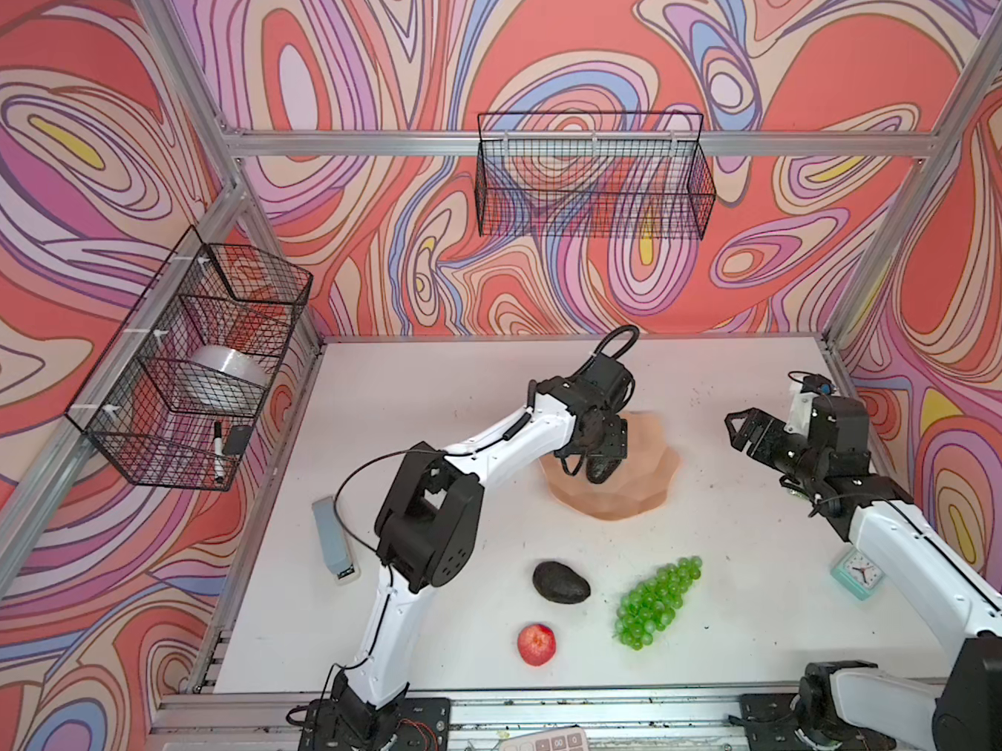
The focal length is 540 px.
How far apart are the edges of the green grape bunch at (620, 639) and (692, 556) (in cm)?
18.5
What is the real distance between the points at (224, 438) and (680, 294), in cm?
91.4
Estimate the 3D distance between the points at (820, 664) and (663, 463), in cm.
39.6
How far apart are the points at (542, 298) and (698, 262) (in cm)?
34.1
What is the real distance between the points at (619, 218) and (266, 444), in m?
0.823
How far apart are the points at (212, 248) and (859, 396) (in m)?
1.278
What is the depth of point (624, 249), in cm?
111.4
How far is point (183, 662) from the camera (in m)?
0.812
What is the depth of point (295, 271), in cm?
86.0
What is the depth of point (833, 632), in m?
0.837
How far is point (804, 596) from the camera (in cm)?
86.6
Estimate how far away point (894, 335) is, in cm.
107.3
